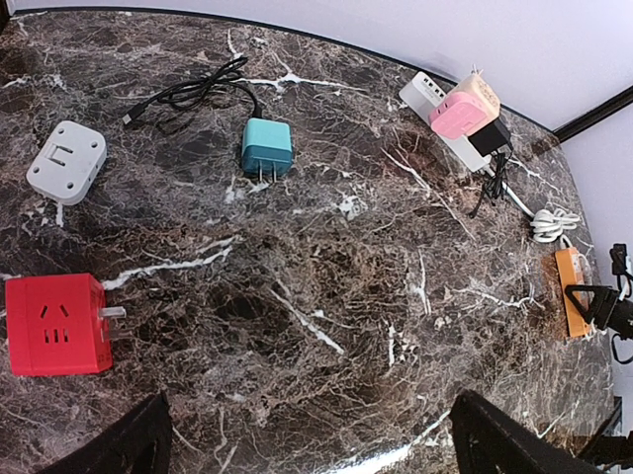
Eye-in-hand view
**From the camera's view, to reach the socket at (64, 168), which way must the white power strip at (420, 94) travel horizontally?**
left

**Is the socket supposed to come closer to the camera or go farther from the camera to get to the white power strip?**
farther

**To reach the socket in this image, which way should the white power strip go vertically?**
down

